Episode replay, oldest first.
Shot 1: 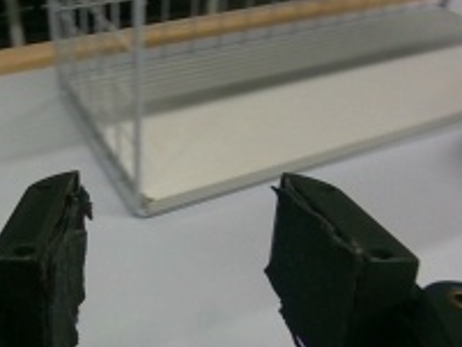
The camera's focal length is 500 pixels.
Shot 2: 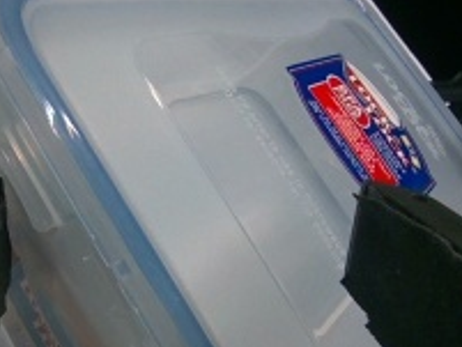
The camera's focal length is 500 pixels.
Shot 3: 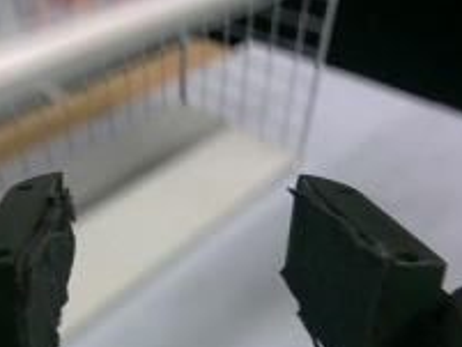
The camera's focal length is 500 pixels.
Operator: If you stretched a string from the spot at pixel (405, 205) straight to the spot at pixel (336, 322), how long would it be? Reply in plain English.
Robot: Measured in 3D, the distance from the spot at pixel (405, 205) to the spot at pixel (336, 322) is 37.5 cm.
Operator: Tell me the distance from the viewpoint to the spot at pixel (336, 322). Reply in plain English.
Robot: The photo places the spot at pixel (336, 322) at a depth of 8.9 cm.
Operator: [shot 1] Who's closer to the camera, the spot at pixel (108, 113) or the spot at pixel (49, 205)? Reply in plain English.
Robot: From the camera's viewpoint, the closer of the spot at pixel (108, 113) and the spot at pixel (49, 205) is the spot at pixel (49, 205).
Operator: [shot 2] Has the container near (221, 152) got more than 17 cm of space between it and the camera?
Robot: No.
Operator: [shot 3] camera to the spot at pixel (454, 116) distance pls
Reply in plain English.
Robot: The spot at pixel (454, 116) appears at a camera distance of 56.6 cm.
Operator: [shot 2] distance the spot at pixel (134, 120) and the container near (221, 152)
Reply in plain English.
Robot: distance from the spot at pixel (134, 120) to the container near (221, 152) is roughly 2.2 cm
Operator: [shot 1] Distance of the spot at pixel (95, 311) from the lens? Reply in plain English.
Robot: The range from the camera to the spot at pixel (95, 311) is 22.5 cm.
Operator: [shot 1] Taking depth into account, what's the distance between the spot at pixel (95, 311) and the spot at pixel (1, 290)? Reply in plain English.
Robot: The 3D distance between the spot at pixel (95, 311) and the spot at pixel (1, 290) comes to 16.5 cm.
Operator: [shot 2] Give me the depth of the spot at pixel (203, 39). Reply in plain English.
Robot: The scene depth at the spot at pixel (203, 39) is 12.3 cm.
